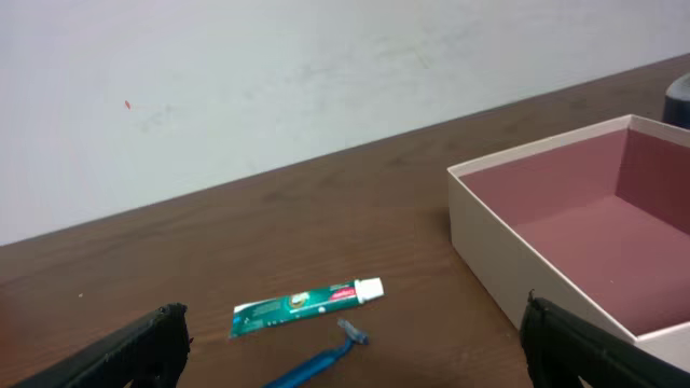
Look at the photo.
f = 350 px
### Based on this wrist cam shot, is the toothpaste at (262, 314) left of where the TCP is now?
yes

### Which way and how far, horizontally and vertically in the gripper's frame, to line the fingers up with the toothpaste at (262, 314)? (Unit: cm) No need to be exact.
8 centimeters left, 17 centimeters down

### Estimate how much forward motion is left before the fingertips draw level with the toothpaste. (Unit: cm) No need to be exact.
roughly 17 centimeters

